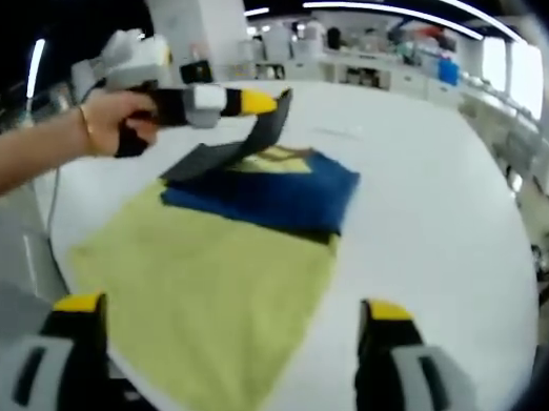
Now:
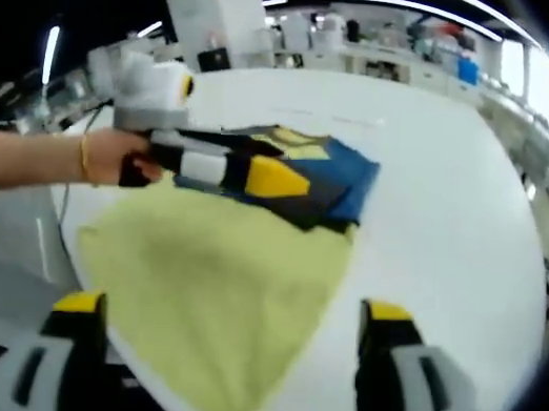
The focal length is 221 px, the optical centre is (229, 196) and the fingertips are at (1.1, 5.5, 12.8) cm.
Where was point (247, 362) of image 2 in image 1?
[241, 369]
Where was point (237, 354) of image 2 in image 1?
[231, 361]
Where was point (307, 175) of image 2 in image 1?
[290, 188]
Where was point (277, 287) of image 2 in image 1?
[265, 295]
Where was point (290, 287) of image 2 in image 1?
[278, 295]
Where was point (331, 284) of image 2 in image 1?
[316, 291]
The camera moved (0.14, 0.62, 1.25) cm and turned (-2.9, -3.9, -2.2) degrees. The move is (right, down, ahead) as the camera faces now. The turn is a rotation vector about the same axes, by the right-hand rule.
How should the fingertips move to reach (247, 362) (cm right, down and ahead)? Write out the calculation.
In image 1: (241, 369)
Lens distortion: too large to triangulate
Estimated depth ≈ 14.7 cm
Right of the camera ≈ 1.5 cm
Down from the camera ≈ 13.9 cm
Offset = (right, down, depth) - fingertips = (1.5, 13.9, 14.7) - (1.1, 5.5, 12.8) = (0.4, 8.4, 1.9) cm
Would the fingertips close on that exact spot? no
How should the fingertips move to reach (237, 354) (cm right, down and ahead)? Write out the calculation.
In image 1: (231, 361)
Lens distortion: too large to triangulate
Estimated depth ≈ 15.4 cm
Right of the camera ≈ 0.7 cm
Down from the camera ≈ 13.5 cm
Offset = (right, down, depth) - fingertips = (0.7, 13.5, 15.4) - (1.1, 5.5, 12.8) = (-0.4, 8.0, 2.6) cm
Would the fingertips close on that exact spot? no
